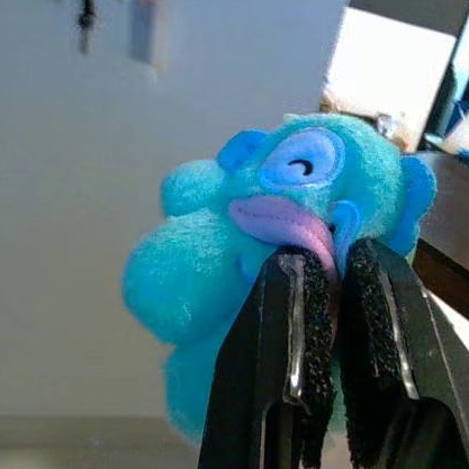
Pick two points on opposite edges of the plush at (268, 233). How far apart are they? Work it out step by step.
Physical size ≈ 7.6 cm
Edge pixels: (154, 333), (381, 136)
Size in pixels = sqrt((381 - 154)^2 + (333 - 136)^2) = 301 px
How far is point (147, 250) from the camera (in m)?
0.110
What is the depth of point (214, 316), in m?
0.104
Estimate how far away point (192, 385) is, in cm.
10.4
